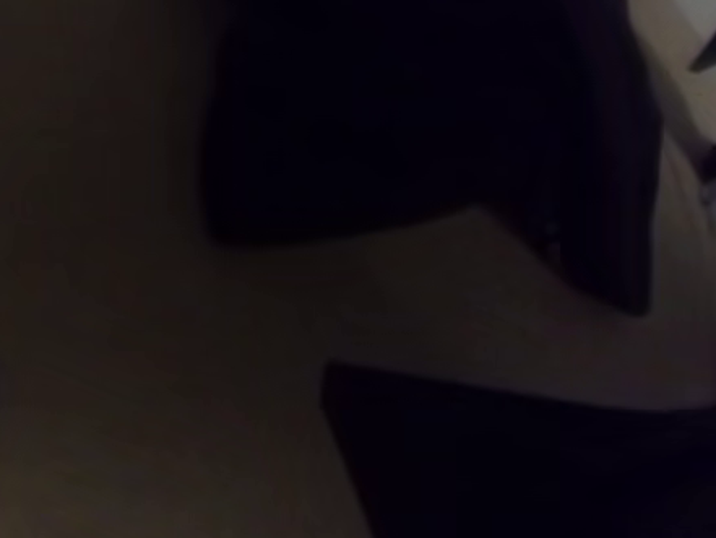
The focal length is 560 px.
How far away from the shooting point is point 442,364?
10.77 inches

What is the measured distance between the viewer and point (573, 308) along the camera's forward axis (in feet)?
1.090

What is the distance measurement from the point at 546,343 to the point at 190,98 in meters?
0.234

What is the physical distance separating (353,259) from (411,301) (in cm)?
3.7

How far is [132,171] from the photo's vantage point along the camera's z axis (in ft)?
0.715

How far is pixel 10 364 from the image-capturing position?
17.9cm

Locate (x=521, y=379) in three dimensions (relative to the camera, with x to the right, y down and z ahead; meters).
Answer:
(0.094, 0.059, 0.298)

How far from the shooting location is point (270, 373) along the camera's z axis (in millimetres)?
230

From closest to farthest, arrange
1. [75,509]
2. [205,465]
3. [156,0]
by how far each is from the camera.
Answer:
[75,509] → [205,465] → [156,0]

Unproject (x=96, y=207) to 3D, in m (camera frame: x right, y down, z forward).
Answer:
(-0.105, -0.025, 0.207)

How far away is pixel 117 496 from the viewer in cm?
18.9

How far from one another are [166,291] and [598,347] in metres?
0.269

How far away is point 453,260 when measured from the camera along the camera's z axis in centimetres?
29.0

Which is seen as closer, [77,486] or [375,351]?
[77,486]

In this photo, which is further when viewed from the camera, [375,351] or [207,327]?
[375,351]

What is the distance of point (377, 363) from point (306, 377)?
0.036m

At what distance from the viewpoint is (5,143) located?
193mm

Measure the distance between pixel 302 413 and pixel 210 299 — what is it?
0.205ft

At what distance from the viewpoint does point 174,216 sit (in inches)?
8.79

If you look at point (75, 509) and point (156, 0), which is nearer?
point (75, 509)

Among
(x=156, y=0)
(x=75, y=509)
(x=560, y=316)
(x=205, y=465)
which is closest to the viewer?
(x=75, y=509)

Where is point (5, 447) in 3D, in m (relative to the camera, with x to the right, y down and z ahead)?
(-0.126, 0.071, 0.171)

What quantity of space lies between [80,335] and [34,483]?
2.43 inches
